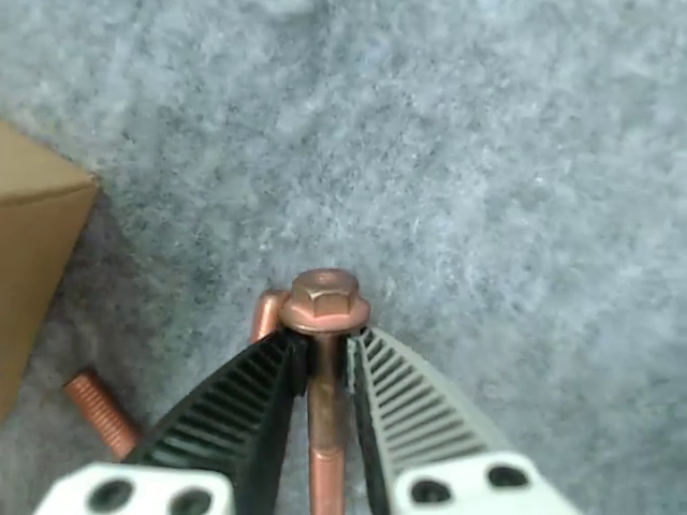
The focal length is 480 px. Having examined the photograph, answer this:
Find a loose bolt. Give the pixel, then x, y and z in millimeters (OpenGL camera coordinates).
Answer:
(100, 412), at (-66, -42, -132)

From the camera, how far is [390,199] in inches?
4.44

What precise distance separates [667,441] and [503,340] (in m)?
0.05

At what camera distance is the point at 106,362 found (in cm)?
13.3

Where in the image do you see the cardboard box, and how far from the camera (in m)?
(32, 247), 0.104 m

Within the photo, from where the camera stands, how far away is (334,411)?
0.12 meters

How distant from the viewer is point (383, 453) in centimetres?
8.5

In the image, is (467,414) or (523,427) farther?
(523,427)

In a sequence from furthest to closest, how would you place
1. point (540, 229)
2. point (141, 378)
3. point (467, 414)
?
point (141, 378) → point (540, 229) → point (467, 414)

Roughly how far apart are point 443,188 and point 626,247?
4.3cm

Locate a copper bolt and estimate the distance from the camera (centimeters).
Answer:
(324, 304), 10.8 centimeters

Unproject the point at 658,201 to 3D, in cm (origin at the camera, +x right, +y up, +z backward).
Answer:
(6.9, 1.3, -10.7)

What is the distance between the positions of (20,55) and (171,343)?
0.08 metres

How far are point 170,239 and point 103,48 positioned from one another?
46mm

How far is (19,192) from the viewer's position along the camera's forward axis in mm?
92

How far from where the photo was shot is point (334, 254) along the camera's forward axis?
118 millimetres

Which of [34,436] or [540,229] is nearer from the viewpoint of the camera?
[540,229]

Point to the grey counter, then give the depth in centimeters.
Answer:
(483,161), 10.8 centimeters

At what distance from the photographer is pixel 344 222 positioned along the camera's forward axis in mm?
115

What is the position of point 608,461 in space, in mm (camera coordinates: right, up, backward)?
(69, -53, -126)

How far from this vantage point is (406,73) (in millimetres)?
105
